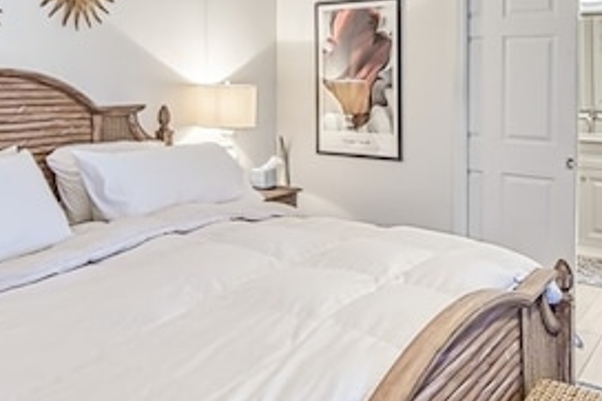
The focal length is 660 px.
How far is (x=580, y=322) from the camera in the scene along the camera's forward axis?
4015 mm

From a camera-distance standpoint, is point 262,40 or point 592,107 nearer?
point 262,40

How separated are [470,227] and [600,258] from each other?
186cm

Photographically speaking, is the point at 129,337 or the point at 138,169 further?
the point at 138,169

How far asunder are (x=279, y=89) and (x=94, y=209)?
76.7 inches

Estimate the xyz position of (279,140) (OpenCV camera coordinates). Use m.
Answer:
(-0.15, -0.44, 4.68)

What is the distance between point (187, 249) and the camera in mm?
2471

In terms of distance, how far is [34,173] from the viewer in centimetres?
261

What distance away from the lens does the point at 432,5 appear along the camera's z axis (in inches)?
153

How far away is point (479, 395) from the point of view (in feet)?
6.18

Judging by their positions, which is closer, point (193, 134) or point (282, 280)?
point (282, 280)

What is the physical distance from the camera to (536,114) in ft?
12.2

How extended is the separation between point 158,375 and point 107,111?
226 cm

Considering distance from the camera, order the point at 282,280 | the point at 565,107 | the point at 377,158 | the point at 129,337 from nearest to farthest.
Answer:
the point at 129,337, the point at 282,280, the point at 565,107, the point at 377,158

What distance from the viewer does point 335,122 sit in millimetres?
4413

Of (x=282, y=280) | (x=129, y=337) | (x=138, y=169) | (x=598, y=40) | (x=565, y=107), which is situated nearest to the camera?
(x=129, y=337)

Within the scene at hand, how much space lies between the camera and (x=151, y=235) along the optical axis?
2613 millimetres

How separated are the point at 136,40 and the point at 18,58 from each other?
71 cm

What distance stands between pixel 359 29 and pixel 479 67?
31.9 inches

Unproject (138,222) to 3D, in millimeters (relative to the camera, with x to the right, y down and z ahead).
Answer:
(-662, 74, 2732)

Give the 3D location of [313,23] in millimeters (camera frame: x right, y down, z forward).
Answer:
(83, -1223, 4381)

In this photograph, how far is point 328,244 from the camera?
8.26ft

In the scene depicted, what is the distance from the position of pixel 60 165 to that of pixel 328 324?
1.85 m
